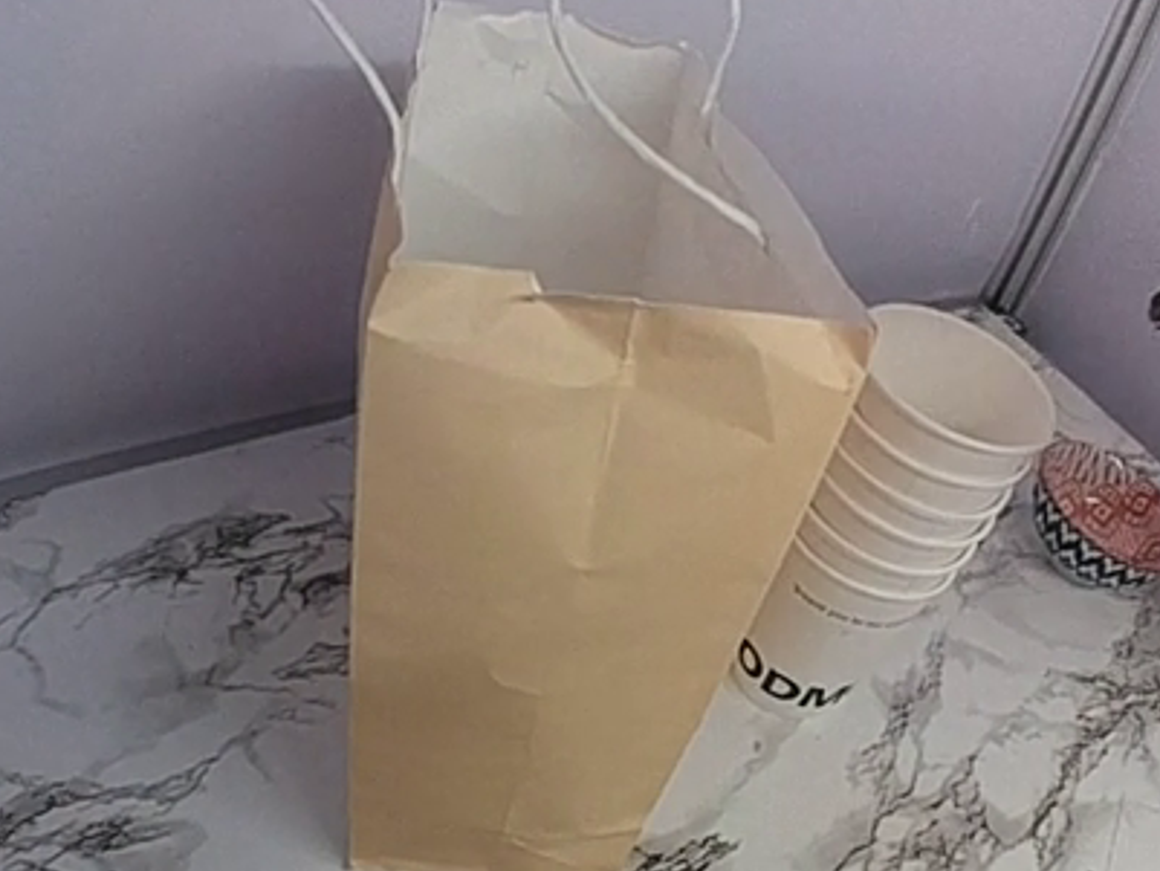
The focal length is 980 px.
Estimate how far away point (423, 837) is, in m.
0.347
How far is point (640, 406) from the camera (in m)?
0.214
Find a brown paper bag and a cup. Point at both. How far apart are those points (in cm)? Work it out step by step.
Brown paper bag: pixel (614, 340), depth: about 20.4 cm
Cup: pixel (822, 640), depth: about 41.9 cm
Difference in the image plane: about 13.3 cm
Depth difference = 41.9 - 20.4 = 21.5 cm
Straight-line distance = sqrt(difference in the image plane^2 + depth difference^2) = sqrt(13.3^2 + 21.5^2) = 25.3 cm
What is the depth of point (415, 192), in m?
0.385
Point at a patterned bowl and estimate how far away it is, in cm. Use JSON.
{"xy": [1103, 519], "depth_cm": 57.9}
